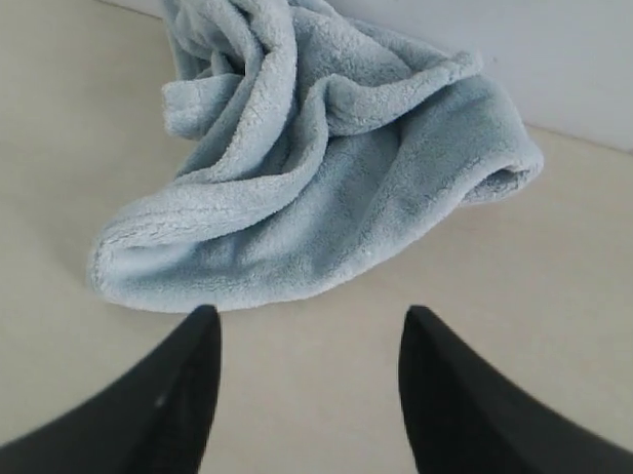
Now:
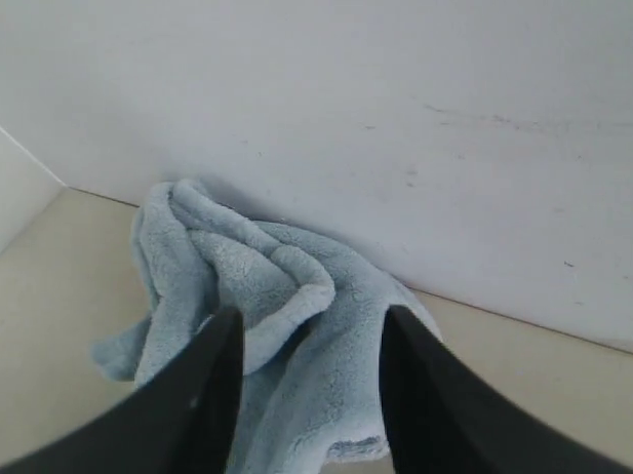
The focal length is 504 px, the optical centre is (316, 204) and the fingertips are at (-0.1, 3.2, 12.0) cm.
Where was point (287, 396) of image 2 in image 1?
[427, 144]
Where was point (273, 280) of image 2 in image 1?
[389, 56]
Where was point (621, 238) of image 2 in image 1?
out of view
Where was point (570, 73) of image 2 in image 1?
out of view
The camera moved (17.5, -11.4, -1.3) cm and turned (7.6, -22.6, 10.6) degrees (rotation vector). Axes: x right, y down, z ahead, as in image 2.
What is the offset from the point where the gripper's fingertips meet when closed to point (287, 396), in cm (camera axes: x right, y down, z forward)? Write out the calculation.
Match in image 1: (427, 144)
Lens distortion: small
Corrected for the turn = (427, 144) rotated by (-7.6, 22.6, -10.6) degrees = (655, 163)
Disparity in x = 655 - 287 = 368 px
Pixels from centre = 655 - 316 = 339 px
Depth = (focal length * move right - pixels from centre * move ahead) / disparity = (504 * 17.5 - 339 * (-1.3)) / 368 = (8820 - (-440.7)) / 368 = 9260.7 / 368 = 25.2 cm
Right of the camera = (x - centre x) * depth / focal length = (287 - 316) * 25.2 / 504 = -1.4 cm
Down from the camera = (y - centre y) * depth / focal length = (396 - 204) * 25.2 / 504 = 9.6 cm
Offset = (right, down, depth) - fingertips = (-1.4, 9.6, 25.2) - (-0.1, 3.2, 12.0) = (-1.3, 6.4, 13.2) cm
Is that point where the fingertips would close? no
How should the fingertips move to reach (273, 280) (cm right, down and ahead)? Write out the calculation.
Match in image 1: (389, 56)
Lens distortion: small
Corrected for the turn = (389, 56) rotated by (-7.6, 22.6, -10.6) degrees = (582, 80)
Disparity in x = 582 - 273 = 309 px
Pixels from centre = 582 - 316 = 266 px
Depth = (focal length * move right - pixels from centre * move ahead) / disparity = (504 * 17.5 - 266 * (-1.3)) / 309 = (8820 - (-345.8)) / 309 = 9165.8 / 309 = 29.7 cm
Right of the camera = (x - centre x) * depth / focal length = (273 - 316) * 29.7 / 504 = -2.5 cm
Down from the camera = (y - centre y) * depth / focal length = (280 - 204) * 29.7 / 504 = 4.5 cm
Offset = (right, down, depth) - fingertips = (-2.5, 4.5, 29.7) - (-0.1, 3.2, 12.0) = (-2.4, 1.3, 17.7) cm
Is that point where the fingertips would close? no
